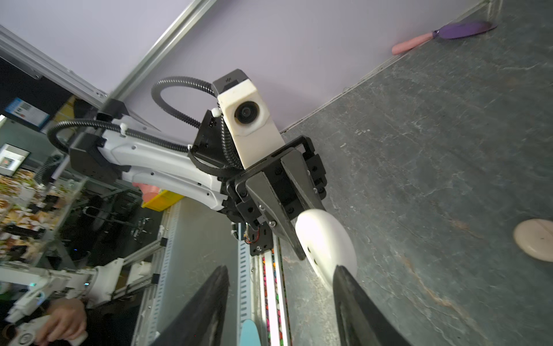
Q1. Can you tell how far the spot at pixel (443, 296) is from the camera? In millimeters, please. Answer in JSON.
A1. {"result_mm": 288}

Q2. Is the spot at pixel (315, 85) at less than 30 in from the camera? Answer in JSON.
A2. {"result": true}

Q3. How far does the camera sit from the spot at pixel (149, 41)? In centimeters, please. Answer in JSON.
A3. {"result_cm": 48.4}

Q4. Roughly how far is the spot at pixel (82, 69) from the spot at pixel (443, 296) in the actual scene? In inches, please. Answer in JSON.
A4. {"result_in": 35.5}

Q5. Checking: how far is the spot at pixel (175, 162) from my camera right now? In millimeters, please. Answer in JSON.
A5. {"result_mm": 313}

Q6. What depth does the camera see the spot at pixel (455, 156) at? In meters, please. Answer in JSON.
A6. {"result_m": 0.360}

